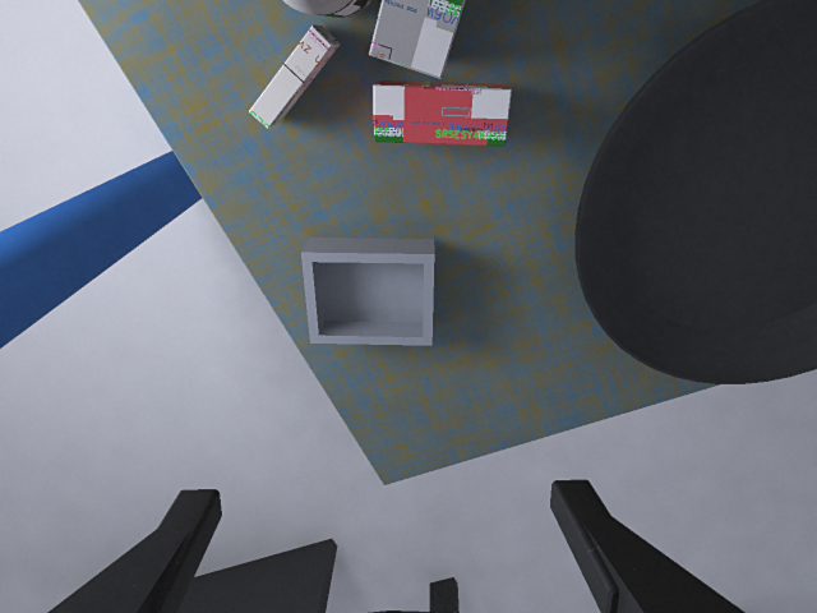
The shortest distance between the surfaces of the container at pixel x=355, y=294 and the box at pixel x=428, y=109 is 3 inches.
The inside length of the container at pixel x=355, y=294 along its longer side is 3 inches.
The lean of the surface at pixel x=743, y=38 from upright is 49 degrees.
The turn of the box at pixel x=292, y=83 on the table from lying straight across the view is 47 degrees.
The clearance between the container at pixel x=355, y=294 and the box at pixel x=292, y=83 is 3 inches.
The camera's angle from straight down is 28 degrees.
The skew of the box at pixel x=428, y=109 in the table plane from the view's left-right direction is 1 degree.
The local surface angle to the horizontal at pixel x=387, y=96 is 0 degrees.
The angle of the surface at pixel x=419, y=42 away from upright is 90 degrees.
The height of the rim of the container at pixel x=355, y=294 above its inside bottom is 1 inch.
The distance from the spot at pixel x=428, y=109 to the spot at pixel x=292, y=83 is 3 inches.
